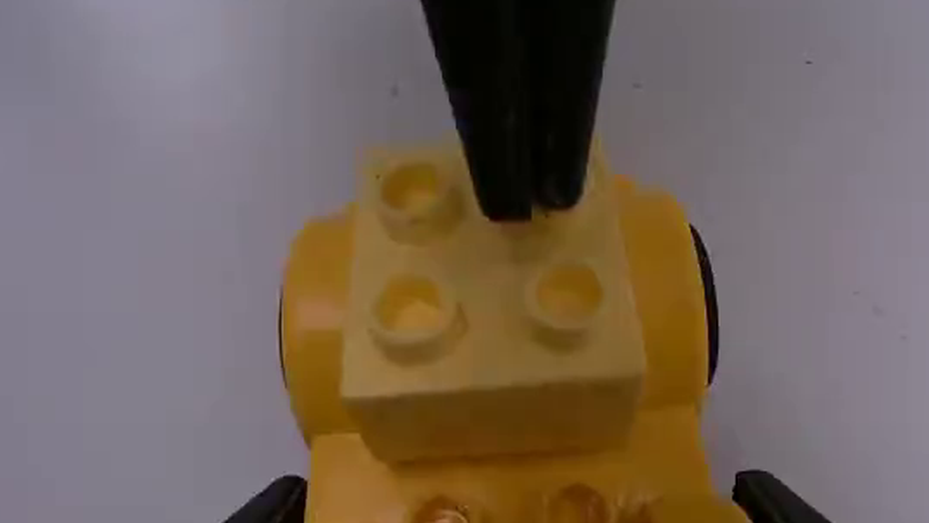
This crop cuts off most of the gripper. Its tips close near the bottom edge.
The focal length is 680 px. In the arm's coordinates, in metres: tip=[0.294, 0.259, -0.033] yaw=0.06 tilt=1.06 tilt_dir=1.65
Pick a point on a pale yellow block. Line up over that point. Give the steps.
Pale yellow block: pixel (492, 335)
Spot straight below the gripper: (532, 513)
Offset right in the image ≈ -0.003 m
Offset up in the image ≈ 0.010 m
Image right, in the arm's axes = (cos(yaw), sin(yaw)) = (cos(0.06), sin(0.06)) = (0.998, 0.060)
Image up, in the arm's axes = (-sin(yaw), cos(yaw)) = (-0.060, 0.998)
Move = offset right * image right + offset up * image up = -0.003 * (0.998, 0.060) + 0.010 * (-0.060, 0.998) = (-0.004, 0.010) m
New position = tip + move = (0.294, 0.259) + (-0.004, 0.010) = (0.290, 0.269) m
Distance to move = sqrt((-0.004)^2 + 0.010^2) = 0.011 m
Lined up to begin with (within 0.02 m)? 0.011 < 0.02, so yes
